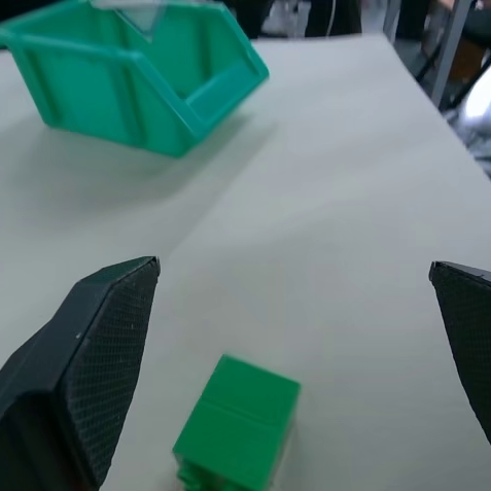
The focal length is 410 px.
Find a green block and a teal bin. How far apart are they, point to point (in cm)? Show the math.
Green block: at (237, 422), depth ≈ 12.9 cm
Teal bin: at (129, 78), depth ≈ 28.4 cm
Offset in the image plane ≈ 19.6 cm
Depth offset = 28.4 − 12.9 = 15.5 cm
Distance = √(offset in the image plane² + depth offset²) = √(19.6² + 15.5²) = 25.0 cm
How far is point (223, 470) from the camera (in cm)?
11.9
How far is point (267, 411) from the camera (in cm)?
13.2
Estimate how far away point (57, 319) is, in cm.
6.7
